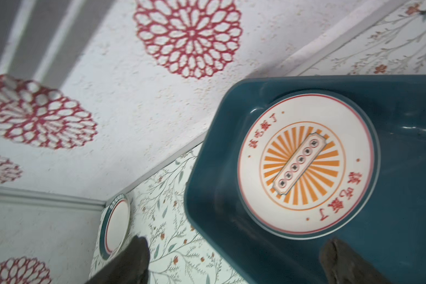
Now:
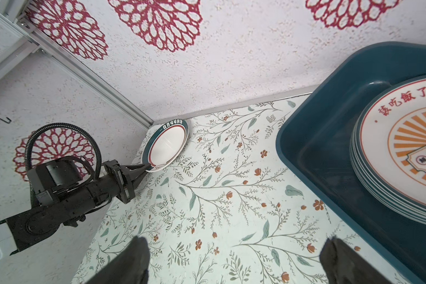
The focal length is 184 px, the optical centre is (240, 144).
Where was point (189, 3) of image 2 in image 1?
[71, 107]
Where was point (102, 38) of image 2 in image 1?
[8, 162]
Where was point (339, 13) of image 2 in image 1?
[201, 67]
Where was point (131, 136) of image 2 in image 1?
[87, 228]
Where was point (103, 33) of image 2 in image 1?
[6, 157]
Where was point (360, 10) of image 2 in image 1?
[215, 59]
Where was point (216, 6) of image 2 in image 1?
[96, 100]
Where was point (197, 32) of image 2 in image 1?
[94, 124]
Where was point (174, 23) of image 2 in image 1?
[68, 125]
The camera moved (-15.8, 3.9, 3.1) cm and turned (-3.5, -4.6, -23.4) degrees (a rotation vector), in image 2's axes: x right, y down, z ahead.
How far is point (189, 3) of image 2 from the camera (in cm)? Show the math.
In image 1: (71, 107)
Lens distortion: small, but non-square pixels can throw off triangulation
Depth by eye ≈ 36.1 cm
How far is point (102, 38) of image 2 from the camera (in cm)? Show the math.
In image 1: (8, 162)
Lens distortion: small, but non-square pixels can throw off triangulation
Depth by eye ≈ 47.4 cm
